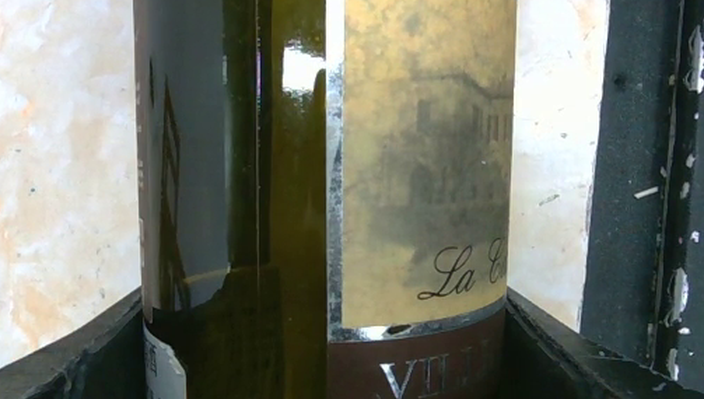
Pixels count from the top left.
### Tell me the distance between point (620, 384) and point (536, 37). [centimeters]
Looks like 12.0 centimeters.

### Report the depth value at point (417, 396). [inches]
Roughly 3.8 inches.

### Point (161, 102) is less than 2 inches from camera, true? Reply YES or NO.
NO

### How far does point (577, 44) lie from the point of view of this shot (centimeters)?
About 17.8 centimeters.

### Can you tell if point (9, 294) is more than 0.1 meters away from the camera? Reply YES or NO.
YES

